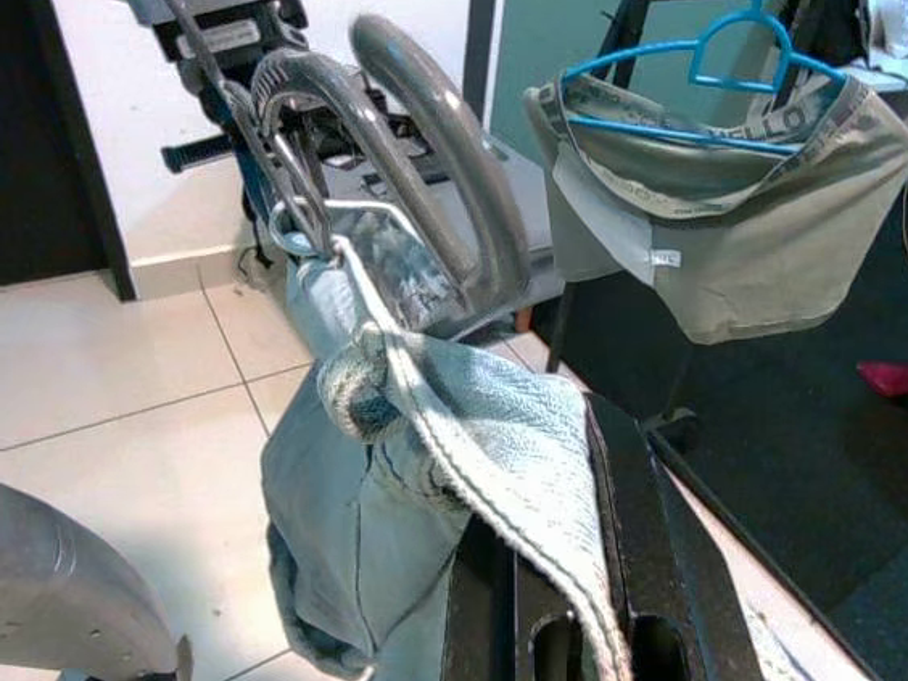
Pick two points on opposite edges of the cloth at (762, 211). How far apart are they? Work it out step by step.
True size: about 31.4 cm
Opposite edges: (550, 208), (886, 213)
Size in the image = sqrt((886 - 550)^2 + (213 - 208)^2) = 336 px
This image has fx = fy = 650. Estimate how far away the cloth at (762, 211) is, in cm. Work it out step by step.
Distance from the camera = focal length * true size / size in the image = 650 * 31.4 / 336 = 60.7 cm
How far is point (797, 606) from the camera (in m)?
0.97
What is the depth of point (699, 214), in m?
0.59
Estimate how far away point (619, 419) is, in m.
0.09
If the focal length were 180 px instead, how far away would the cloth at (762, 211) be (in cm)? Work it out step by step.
Distance from the camera = focal length * true size / size in the image = 180 * 31.4 / 336 = 16.8 cm
